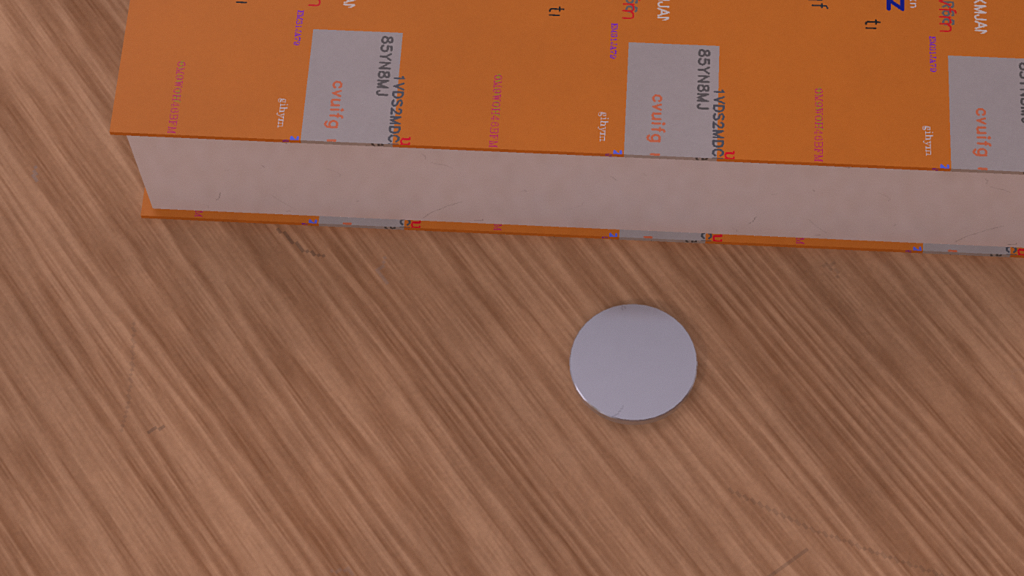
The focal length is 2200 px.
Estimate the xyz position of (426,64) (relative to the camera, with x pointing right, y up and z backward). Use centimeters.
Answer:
(-1.4, 3.7, -37.0)

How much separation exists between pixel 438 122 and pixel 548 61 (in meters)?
0.022

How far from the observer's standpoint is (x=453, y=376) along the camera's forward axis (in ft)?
1.245

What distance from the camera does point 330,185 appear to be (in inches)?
15.00

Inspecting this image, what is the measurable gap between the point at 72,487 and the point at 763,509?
116 mm

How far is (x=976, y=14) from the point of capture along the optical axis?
0.372 meters

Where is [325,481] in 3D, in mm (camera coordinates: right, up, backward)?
(-31, -33, -372)

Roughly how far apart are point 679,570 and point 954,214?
0.077 meters

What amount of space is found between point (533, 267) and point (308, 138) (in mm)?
49

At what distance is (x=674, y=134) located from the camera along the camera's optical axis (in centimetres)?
36.3

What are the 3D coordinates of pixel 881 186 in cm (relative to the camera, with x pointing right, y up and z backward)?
(6.2, 1.7, -37.0)

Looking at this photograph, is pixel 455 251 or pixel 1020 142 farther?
pixel 455 251

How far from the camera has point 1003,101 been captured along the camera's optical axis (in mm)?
365

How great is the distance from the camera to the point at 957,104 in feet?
1.196

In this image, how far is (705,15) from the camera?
1.223 ft

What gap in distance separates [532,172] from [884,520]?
83mm

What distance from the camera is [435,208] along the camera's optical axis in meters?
0.387

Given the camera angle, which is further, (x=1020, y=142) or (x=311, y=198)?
(x=311, y=198)

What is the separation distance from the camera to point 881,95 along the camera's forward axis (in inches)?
14.39

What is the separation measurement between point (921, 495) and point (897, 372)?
0.023 meters
